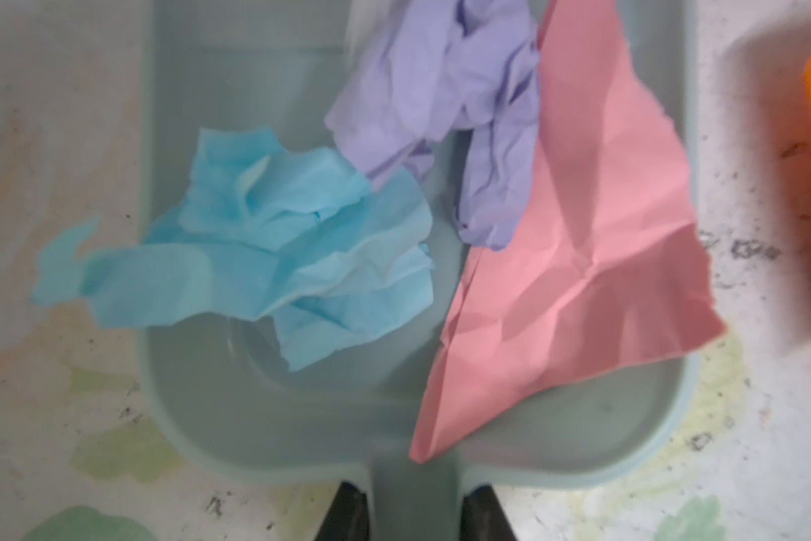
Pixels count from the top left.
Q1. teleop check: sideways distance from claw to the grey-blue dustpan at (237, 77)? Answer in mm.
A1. Left 48 mm.

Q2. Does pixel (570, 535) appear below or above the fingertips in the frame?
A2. Below.

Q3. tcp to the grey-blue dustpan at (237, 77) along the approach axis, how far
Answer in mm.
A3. 45 mm.

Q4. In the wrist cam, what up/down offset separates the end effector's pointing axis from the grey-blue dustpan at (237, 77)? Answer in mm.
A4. Up 89 mm.

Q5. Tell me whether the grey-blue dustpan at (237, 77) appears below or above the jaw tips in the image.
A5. Above.

